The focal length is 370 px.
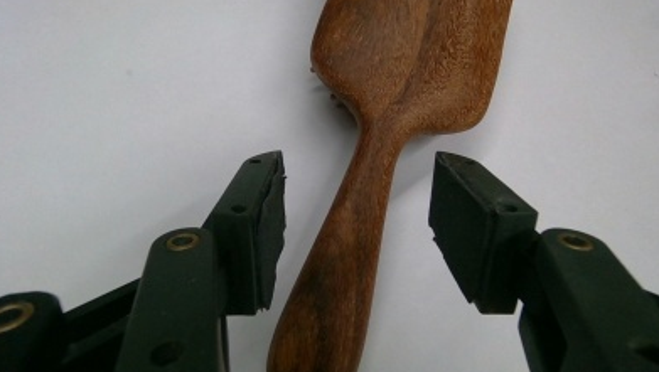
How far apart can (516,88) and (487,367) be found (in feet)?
0.491

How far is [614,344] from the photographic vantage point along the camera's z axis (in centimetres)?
4.9

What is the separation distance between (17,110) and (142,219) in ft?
0.236

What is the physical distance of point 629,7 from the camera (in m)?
0.258

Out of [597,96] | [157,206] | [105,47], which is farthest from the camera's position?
[597,96]

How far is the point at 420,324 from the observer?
145 mm

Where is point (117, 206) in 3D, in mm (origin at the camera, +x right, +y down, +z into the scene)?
(-83, 8, 144)

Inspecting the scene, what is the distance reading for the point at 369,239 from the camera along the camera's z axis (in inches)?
5.05

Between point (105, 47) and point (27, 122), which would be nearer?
point (27, 122)

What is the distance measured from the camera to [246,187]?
8.5 centimetres

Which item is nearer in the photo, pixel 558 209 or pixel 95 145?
pixel 95 145

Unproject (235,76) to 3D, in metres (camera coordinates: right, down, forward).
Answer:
(-0.046, -0.053, 0.177)

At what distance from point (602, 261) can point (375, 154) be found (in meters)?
0.083

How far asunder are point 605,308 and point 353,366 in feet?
0.274

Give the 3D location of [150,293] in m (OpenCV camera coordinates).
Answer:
(-0.028, 0.017, 0.059)

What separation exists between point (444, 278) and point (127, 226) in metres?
0.129

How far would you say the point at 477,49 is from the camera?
6.11 inches

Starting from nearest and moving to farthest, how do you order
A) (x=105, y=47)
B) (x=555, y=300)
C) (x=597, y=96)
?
1. (x=555, y=300)
2. (x=105, y=47)
3. (x=597, y=96)

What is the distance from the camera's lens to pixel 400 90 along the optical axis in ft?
0.472

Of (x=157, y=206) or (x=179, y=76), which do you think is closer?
(x=157, y=206)

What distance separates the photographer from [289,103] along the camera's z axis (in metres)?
0.176

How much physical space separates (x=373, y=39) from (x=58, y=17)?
0.150 metres

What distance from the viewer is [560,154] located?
193mm
